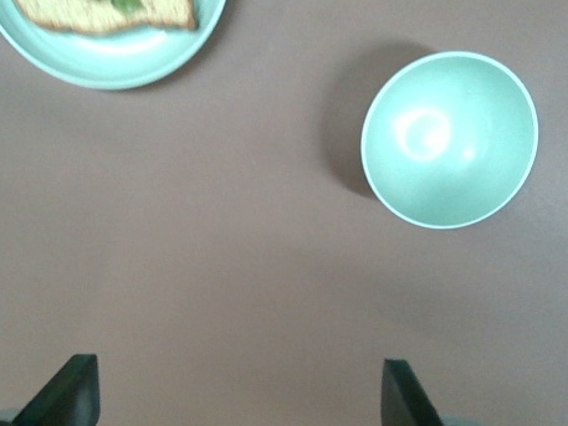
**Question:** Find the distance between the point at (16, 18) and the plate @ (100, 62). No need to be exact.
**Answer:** about 7 cm

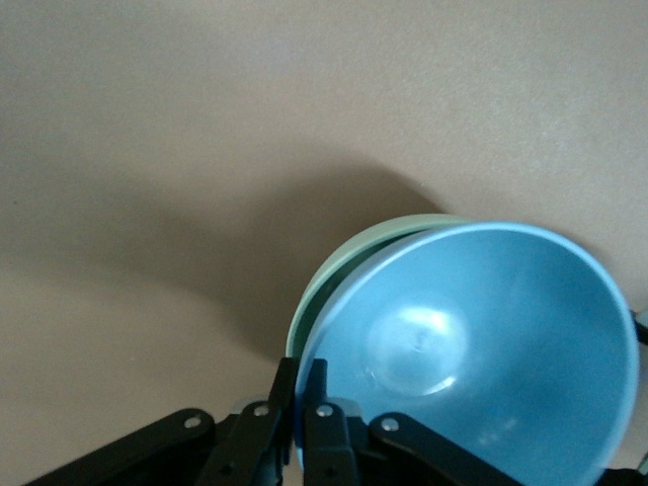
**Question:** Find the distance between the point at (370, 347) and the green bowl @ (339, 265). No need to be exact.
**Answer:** about 5 cm

